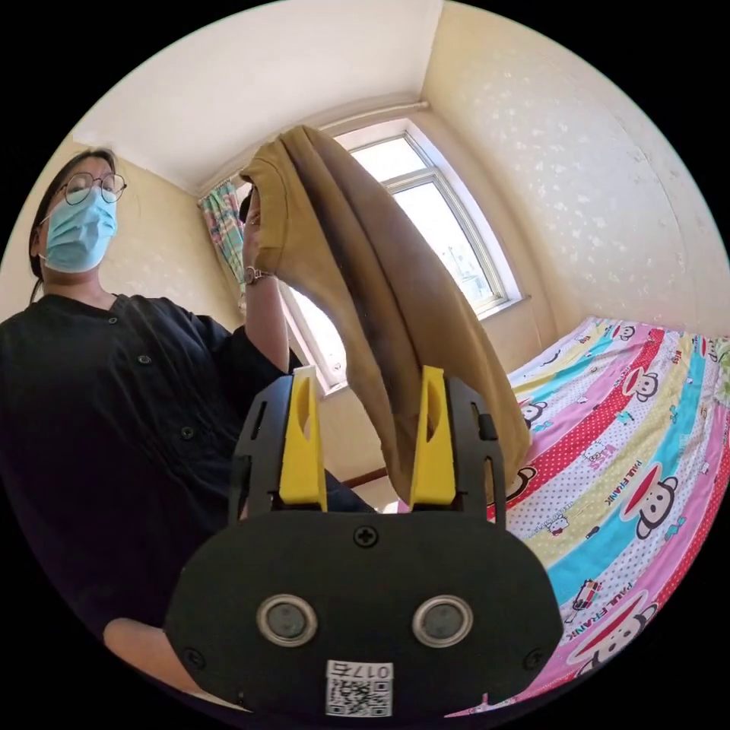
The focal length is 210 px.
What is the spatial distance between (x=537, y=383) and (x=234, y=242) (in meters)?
2.17

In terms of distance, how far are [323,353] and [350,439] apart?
0.69 metres

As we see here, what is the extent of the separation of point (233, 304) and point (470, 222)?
80.51 inches

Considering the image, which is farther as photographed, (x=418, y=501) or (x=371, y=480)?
(x=371, y=480)

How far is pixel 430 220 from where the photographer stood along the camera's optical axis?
4.833ft

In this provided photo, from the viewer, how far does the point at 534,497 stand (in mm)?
373

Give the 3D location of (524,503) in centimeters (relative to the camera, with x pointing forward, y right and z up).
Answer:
(38.1, 40.5, -32.5)

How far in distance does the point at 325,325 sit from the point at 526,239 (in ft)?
5.73

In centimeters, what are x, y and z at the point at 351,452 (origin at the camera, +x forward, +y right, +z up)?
(160.8, -7.8, -62.6)

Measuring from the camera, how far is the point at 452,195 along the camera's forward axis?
1342 mm

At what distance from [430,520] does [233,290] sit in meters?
1.92

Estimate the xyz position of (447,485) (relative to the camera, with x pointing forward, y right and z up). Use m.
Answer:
(0.061, 0.028, -0.037)

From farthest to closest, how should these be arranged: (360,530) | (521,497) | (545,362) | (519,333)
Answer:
(519,333) > (545,362) > (521,497) > (360,530)

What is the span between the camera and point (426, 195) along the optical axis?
4.686 feet

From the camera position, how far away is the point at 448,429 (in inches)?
3.10

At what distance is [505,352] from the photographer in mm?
1340

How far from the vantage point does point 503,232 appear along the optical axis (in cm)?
121.2

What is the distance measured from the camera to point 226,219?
1.31 m

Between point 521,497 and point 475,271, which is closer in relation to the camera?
point 521,497

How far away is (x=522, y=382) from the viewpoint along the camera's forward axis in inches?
33.16

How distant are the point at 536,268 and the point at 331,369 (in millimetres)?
1833

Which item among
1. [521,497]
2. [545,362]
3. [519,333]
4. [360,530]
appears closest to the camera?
[360,530]

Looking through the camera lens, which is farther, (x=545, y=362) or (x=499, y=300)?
(x=499, y=300)
